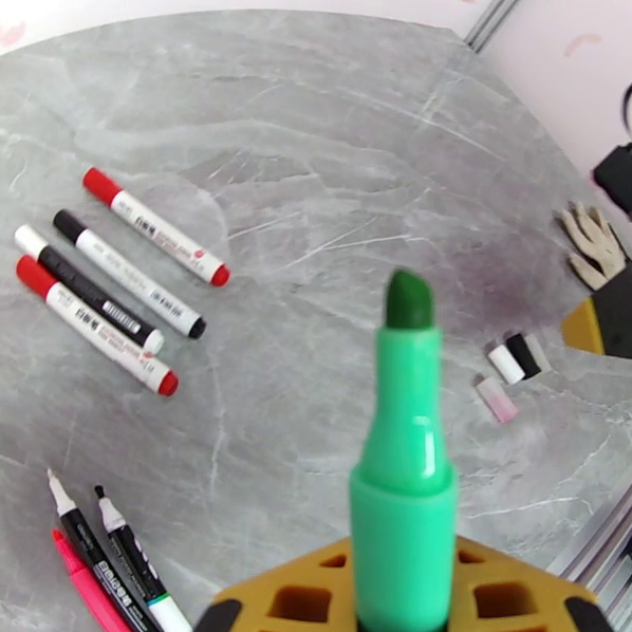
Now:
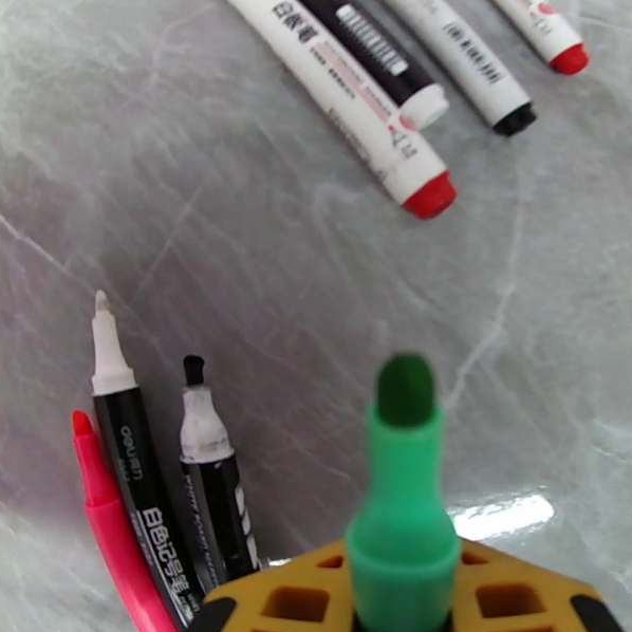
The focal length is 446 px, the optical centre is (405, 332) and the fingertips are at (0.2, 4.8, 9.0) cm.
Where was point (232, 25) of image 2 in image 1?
[58, 322]
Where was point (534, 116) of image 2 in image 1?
[205, 323]
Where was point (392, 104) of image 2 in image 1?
[139, 347]
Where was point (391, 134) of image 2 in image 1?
[141, 364]
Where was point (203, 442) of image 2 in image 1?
[113, 519]
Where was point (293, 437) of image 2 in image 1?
[152, 512]
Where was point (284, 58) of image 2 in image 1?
[89, 339]
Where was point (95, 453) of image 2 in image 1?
[68, 546]
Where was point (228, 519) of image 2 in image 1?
[135, 553]
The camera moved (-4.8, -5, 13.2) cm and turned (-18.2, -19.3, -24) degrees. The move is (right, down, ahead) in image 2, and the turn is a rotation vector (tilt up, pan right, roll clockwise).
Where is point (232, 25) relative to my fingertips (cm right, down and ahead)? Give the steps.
Same point in image 1: (58, 322)
Lens distortion: too large to triangulate
Estimated depth ~ 10.8 cm
Right of the camera ~ -5.7 cm
Down from the camera ~ -10.0 cm
Offset = (right, down, depth) - fingertips = (-5.7, -10.0, 10.8) - (0.2, 4.8, 9.0) = (-5.9, -14.8, 1.8) cm
Between the fingers? no
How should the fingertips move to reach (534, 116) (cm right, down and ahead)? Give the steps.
Same point in image 1: (205, 323)
Lens distortion: too large to triangulate
Estimated depth ~ 12.0 cm
Right of the camera ~ 3.9 cm
Down from the camera ~ -6.6 cm
Offset = (right, down, depth) - fingertips = (3.9, -6.6, 12.0) - (0.2, 4.8, 9.0) = (3.7, -11.4, 3.0) cm
Between the fingers? no
